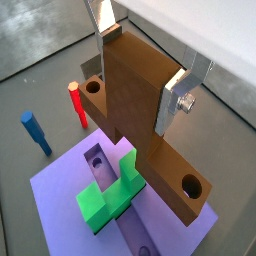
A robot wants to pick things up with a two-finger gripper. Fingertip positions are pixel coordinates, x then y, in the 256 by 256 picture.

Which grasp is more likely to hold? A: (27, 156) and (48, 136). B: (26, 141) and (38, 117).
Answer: B

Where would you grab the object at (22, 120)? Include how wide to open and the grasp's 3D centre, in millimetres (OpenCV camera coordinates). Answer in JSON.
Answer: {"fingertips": [[24, 138], [44, 121]], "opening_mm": 45, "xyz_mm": [-183, 1, 315]}

